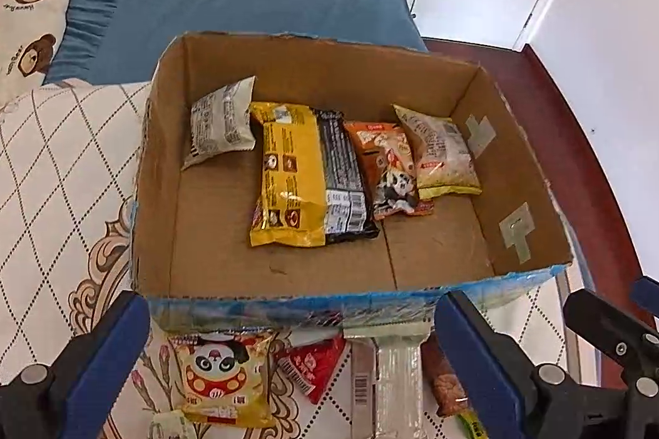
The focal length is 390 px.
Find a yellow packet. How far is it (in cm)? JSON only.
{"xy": [288, 213], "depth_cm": 32.8}
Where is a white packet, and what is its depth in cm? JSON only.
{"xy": [219, 117], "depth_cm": 35.0}
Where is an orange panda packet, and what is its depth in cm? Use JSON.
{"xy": [226, 366], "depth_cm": 26.6}
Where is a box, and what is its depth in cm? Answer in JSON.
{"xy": [494, 244], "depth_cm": 35.1}
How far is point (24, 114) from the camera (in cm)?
39.1
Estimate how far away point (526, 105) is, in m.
1.663
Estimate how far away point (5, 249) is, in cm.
31.8
